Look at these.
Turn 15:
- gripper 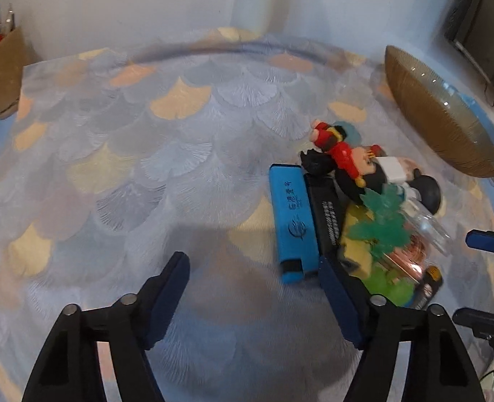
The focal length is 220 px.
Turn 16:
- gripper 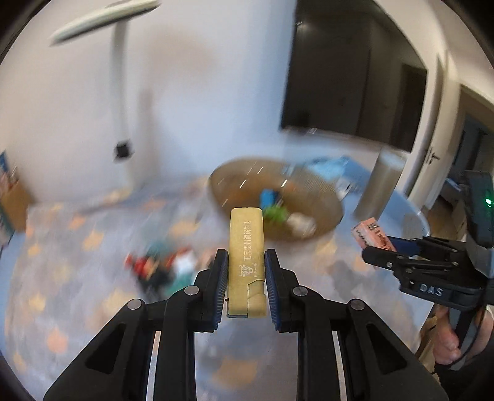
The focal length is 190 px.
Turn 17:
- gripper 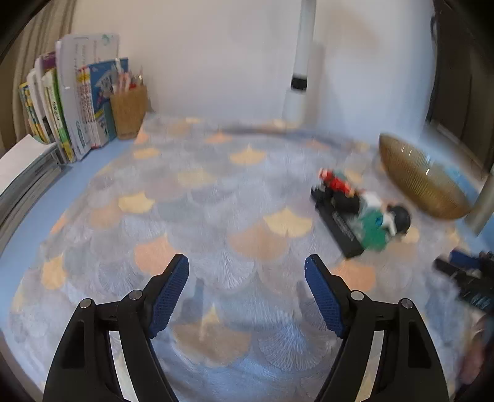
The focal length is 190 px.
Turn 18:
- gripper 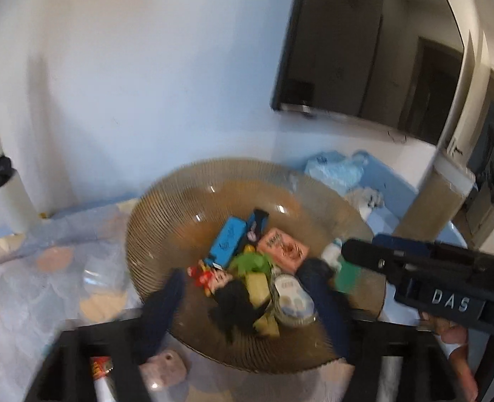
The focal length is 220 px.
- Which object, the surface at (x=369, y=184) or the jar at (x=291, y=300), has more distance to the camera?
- The surface at (x=369, y=184).
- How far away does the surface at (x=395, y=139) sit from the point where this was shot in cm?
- Around 63.9cm.
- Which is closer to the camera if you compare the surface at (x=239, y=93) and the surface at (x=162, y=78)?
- The surface at (x=162, y=78).
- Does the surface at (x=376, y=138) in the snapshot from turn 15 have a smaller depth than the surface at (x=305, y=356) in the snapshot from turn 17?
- No.
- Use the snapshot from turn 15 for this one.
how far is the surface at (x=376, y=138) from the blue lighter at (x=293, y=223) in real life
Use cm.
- Around 16.3cm.
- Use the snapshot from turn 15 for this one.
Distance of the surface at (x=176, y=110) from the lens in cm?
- Around 17.7cm.
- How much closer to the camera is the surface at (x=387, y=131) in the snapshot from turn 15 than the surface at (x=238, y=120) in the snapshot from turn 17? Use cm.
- 13.0cm.
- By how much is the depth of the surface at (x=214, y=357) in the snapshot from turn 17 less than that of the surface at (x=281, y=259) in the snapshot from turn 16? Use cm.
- 20.5cm.
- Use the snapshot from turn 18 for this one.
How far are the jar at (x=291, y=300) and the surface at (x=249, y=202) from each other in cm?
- Around 15.5cm.
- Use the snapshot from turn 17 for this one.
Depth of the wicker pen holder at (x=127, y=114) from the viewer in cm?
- Around 33.5cm.
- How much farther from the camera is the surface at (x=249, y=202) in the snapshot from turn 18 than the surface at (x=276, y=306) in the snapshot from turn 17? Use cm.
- 17.6cm.
